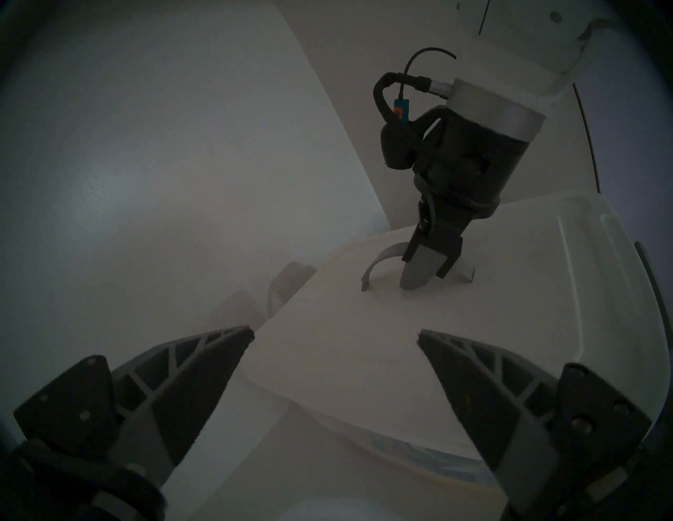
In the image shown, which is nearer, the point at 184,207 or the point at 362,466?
the point at 362,466

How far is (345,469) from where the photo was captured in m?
0.344

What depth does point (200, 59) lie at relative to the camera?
43.2cm

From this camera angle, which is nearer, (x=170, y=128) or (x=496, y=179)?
(x=496, y=179)

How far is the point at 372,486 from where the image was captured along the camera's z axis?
30.1cm

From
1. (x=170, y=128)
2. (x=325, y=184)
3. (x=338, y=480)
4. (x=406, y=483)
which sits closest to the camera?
(x=406, y=483)

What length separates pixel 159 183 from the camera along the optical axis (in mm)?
389

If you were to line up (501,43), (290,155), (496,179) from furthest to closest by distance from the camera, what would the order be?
(290,155)
(496,179)
(501,43)

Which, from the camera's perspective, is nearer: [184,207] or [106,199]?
[106,199]

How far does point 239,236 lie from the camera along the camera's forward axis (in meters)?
0.477

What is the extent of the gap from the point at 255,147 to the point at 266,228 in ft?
0.552

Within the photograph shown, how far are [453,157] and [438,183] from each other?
0.076ft

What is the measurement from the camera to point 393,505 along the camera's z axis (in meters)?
0.264

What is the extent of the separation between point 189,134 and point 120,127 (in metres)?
0.117

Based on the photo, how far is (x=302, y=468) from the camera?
37.7cm

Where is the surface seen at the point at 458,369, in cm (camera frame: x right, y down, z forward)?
(4.1, 3.6, 8.0)

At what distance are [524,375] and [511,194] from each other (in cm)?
60.4

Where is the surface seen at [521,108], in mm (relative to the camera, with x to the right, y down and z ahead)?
(121, -98, 142)

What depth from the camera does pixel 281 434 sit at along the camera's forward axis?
46.4 cm

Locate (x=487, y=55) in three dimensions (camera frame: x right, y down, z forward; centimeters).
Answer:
(10.0, -13.3, 13.9)

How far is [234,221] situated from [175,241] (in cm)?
11.0

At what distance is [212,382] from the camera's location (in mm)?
81

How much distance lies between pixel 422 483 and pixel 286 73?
2.679ft
